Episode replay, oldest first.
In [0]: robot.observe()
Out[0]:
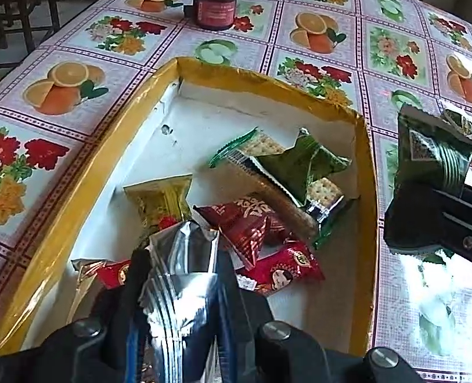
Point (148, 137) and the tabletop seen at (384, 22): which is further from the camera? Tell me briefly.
The tabletop seen at (384, 22) is farther.
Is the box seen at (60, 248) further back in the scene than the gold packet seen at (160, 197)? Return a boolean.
False
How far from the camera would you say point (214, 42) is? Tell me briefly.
Approximately 16.4 inches.
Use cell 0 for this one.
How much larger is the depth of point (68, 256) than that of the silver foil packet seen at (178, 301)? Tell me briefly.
4.1 inches more distance.
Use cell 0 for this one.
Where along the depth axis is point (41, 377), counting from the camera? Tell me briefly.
2.2 inches, roughly.
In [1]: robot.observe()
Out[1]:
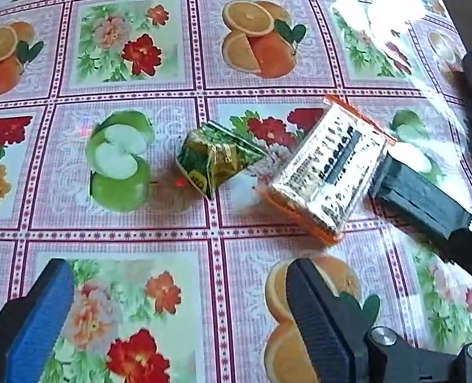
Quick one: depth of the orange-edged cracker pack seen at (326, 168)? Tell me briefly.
Roughly 9.2 inches from the viewpoint.
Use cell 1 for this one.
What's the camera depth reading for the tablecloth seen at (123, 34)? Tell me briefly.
Maybe 11.2 inches.
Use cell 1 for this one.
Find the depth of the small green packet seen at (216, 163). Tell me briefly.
It's roughly 8.7 inches from the lens.
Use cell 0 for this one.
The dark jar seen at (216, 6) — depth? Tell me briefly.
Around 16.2 inches.
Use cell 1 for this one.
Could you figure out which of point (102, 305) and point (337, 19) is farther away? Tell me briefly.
My answer is point (337, 19).
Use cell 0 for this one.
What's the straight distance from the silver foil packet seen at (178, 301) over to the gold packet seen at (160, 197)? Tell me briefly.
About 5.8 inches, straight-line.
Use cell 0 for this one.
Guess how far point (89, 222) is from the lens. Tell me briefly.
Roughly 8.7 inches.
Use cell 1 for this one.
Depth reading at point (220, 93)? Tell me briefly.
It's roughly 11.0 inches from the lens.
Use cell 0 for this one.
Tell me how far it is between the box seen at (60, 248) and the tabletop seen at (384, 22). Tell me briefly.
~21.0 inches
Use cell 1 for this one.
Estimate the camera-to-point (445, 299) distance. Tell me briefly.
Looks like 8.6 inches.
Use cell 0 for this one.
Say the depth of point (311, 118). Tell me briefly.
The depth is 12.7 inches.
